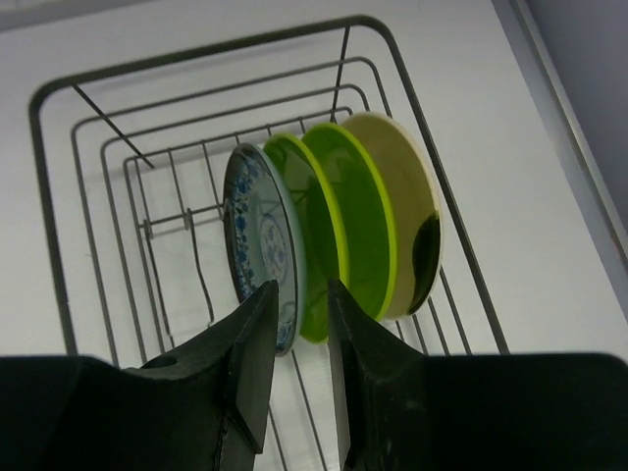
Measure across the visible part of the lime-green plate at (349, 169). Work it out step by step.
Actual size ≈ 11.7 cm
Opposite edges: (332, 124), (387, 308)
Size in pixels = √((387 - 332)² + (308 - 124)²) = 192 px
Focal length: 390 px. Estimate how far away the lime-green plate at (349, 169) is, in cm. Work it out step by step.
Depth = focal length · actual size / size in pixels = 390 · 11.7 / 192 = 23.8 cm
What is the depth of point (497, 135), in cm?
38.5
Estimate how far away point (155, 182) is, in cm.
35.5
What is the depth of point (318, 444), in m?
0.321
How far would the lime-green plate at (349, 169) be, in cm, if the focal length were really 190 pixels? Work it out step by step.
Depth = focal length · actual size / size in pixels = 190 · 11.7 / 192 = 11.6 cm
